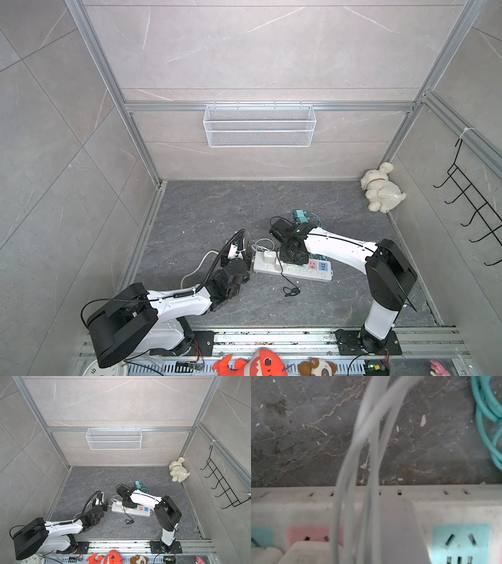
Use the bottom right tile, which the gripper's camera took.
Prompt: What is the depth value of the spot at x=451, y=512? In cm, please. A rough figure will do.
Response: About 10 cm.

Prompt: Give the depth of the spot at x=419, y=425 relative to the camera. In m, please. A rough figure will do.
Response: Somewhere near 0.12 m.

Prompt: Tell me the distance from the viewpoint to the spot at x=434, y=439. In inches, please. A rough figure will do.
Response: Its depth is about 5 in.

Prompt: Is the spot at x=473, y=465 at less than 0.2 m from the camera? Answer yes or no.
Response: Yes

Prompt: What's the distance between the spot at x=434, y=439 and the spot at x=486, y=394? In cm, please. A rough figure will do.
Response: 4 cm or so.

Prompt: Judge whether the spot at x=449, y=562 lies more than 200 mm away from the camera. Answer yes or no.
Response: No

